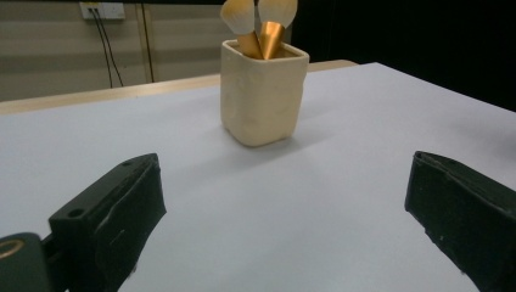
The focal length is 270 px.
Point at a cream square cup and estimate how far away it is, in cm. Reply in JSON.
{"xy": [261, 82], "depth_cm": 26.9}
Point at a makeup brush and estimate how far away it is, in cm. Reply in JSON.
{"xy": [274, 23], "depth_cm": 31.2}
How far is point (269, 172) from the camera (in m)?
0.290
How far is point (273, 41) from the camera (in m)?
0.313
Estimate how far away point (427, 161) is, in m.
0.083
